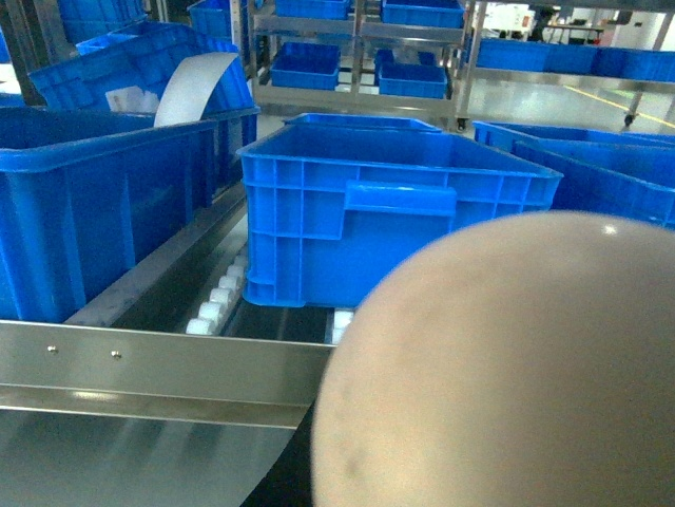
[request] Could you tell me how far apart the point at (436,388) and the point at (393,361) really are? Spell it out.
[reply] Nine millimetres.
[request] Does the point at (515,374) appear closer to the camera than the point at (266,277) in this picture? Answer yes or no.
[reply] Yes.
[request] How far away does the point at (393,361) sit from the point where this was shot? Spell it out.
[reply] Seventy-one millimetres.
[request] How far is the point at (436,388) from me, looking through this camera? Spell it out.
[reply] Sixty-four millimetres.
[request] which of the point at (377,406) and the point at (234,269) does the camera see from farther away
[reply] The point at (234,269).
